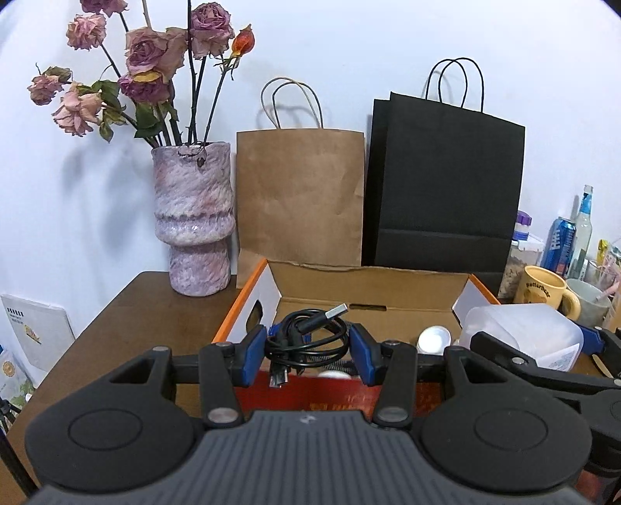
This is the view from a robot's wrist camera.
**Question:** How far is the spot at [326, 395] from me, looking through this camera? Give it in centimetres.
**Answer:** 22.6 centimetres

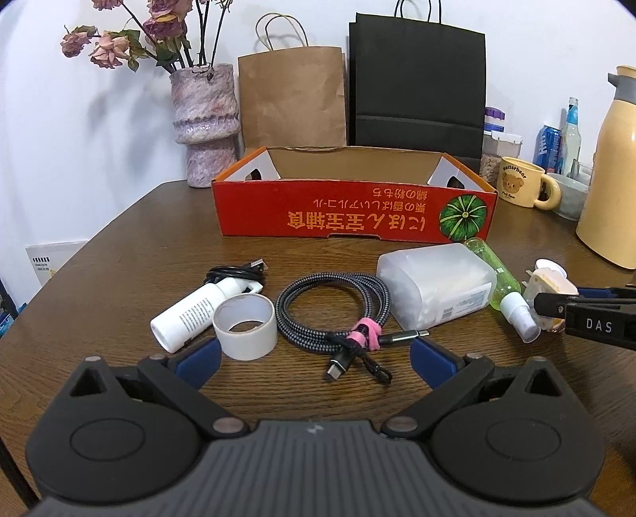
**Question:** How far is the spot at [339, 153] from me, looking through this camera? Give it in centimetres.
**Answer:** 50.6 centimetres

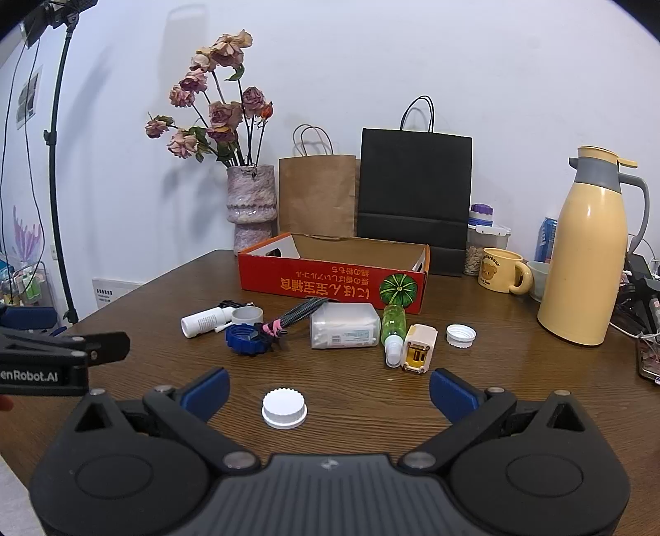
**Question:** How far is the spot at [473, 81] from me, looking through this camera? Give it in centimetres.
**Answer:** 59.5 centimetres

